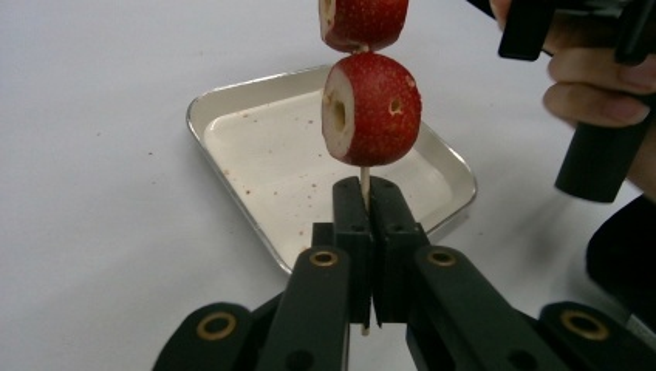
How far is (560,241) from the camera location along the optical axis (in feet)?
0.764

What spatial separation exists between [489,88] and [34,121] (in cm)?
37.9

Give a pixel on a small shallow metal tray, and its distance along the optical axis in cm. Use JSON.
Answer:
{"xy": [256, 146], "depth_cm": 21.4}

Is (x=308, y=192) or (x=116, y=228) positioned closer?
(x=116, y=228)

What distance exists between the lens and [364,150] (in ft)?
0.263

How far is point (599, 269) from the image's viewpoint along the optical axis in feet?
0.660

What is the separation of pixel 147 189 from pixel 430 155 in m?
0.186

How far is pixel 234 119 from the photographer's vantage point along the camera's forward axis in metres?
0.224

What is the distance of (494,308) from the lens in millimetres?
55

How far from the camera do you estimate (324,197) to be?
20.2 cm

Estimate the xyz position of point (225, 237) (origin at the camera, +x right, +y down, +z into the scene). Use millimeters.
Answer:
(-53, 27, 174)

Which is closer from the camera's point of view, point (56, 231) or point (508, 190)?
point (56, 231)

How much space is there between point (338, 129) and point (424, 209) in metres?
0.147

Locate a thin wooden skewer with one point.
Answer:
(364,180)

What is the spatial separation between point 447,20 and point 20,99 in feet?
1.490

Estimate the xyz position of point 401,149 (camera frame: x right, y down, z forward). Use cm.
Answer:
(1.8, -0.9, 8.1)

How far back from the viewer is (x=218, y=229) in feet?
0.576

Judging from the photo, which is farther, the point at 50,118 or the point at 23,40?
the point at 23,40

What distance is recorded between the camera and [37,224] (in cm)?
15.4
